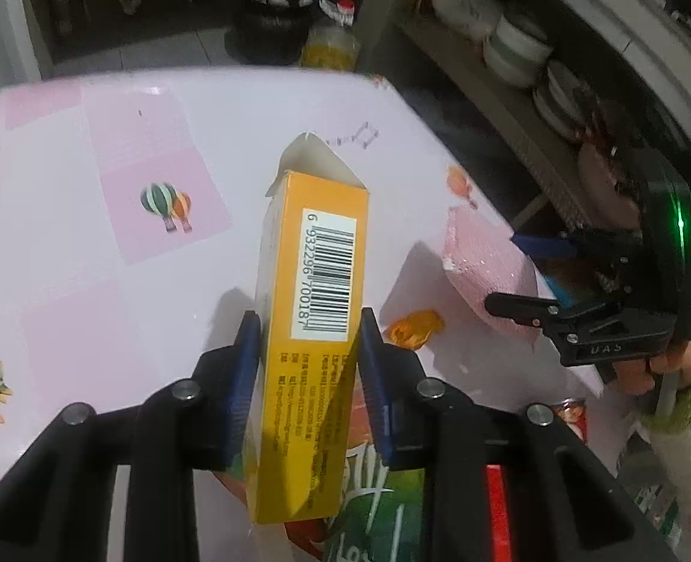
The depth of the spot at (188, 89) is 33 centimetres.
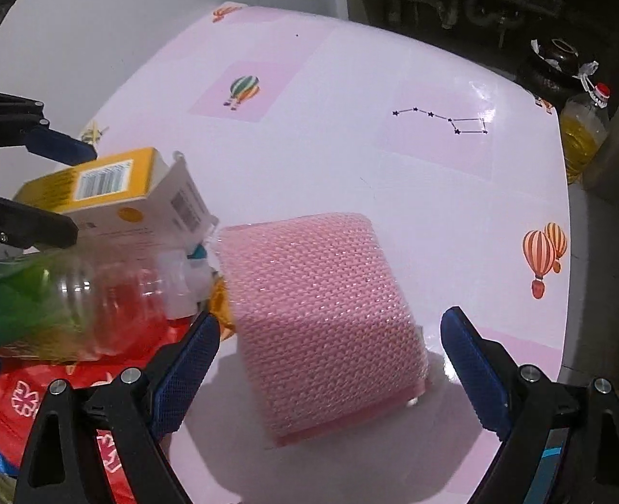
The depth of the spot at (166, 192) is 13 centimetres.
